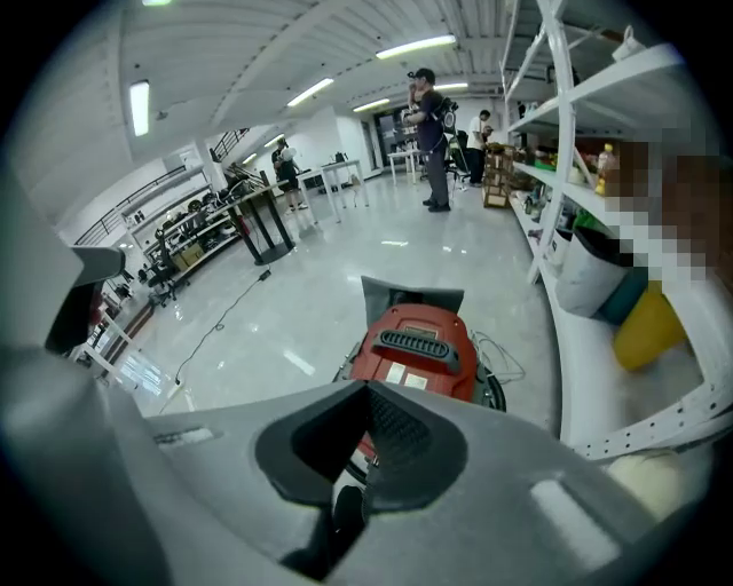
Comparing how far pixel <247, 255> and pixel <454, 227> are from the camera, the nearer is pixel <454, 227>.
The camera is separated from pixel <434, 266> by 1.13 m.
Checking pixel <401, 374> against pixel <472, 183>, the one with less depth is pixel <401, 374>.
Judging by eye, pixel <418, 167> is 3.98 m from the camera.
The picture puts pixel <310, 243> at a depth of 1.93 m.
